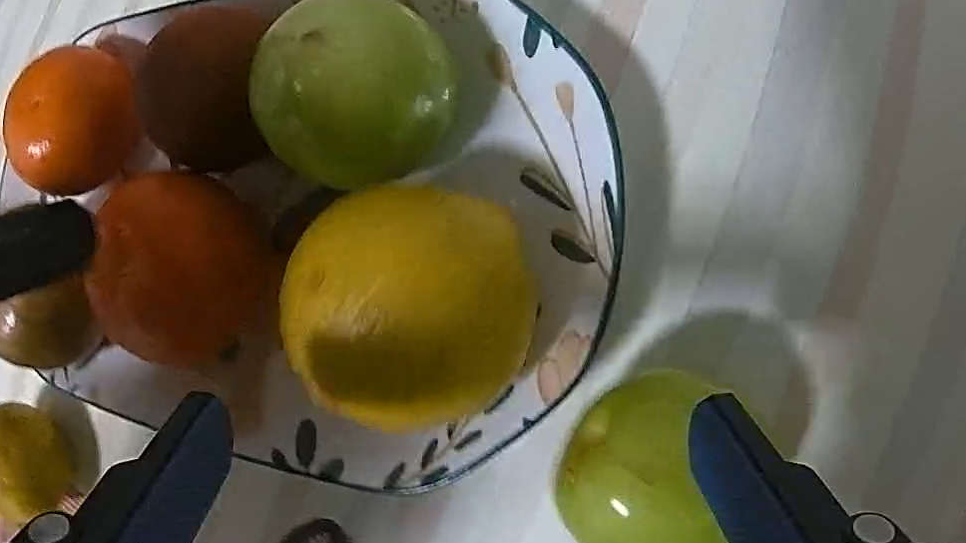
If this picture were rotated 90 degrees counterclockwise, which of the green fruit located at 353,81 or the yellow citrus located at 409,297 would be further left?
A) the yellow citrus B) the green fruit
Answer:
B
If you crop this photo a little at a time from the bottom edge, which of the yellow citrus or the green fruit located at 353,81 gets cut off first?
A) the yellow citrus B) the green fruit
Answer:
A
